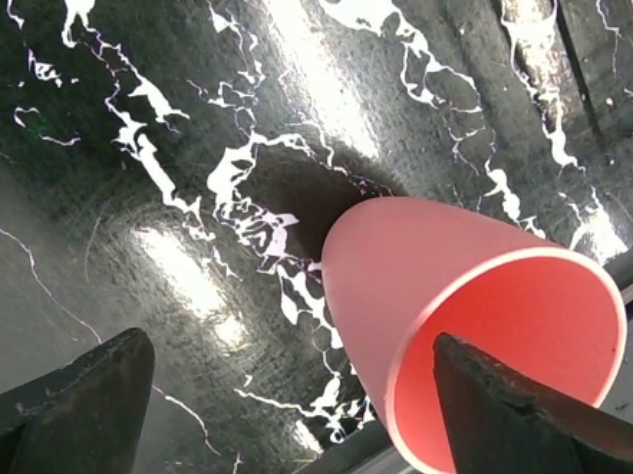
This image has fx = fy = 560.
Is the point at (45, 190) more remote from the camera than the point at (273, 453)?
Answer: No.
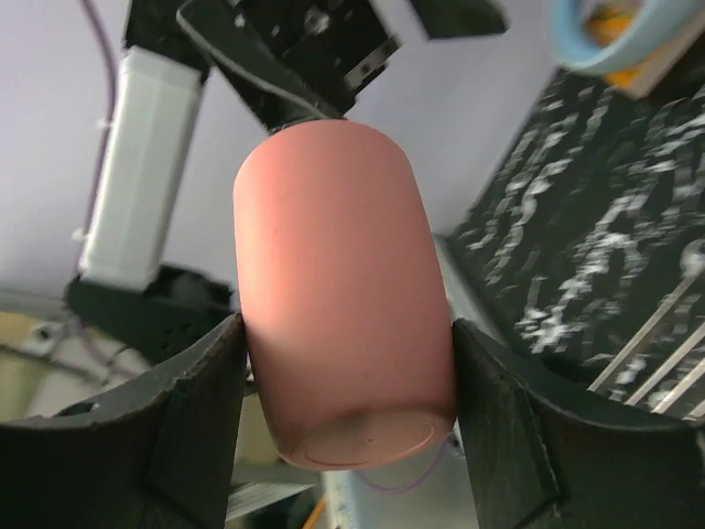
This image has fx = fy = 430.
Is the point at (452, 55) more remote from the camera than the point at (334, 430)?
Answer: Yes.
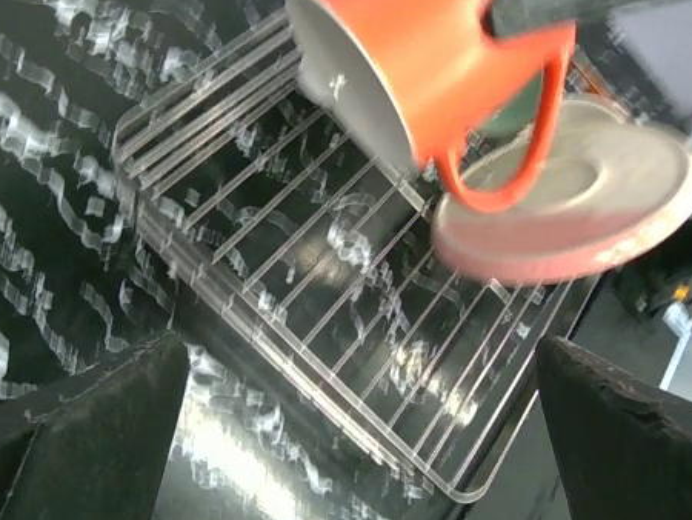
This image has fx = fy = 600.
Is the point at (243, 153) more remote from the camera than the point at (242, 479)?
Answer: Yes.
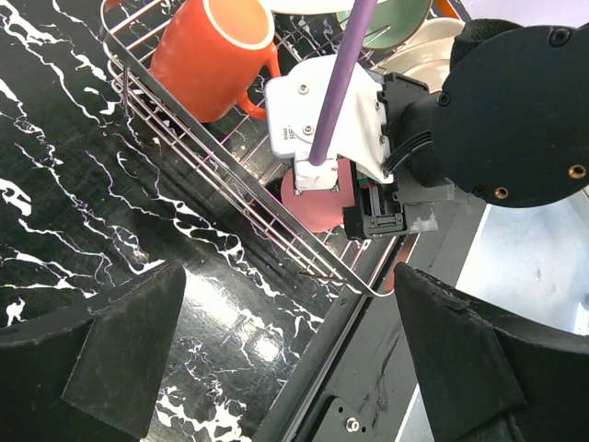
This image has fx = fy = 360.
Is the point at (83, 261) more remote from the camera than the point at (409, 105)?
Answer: Yes.
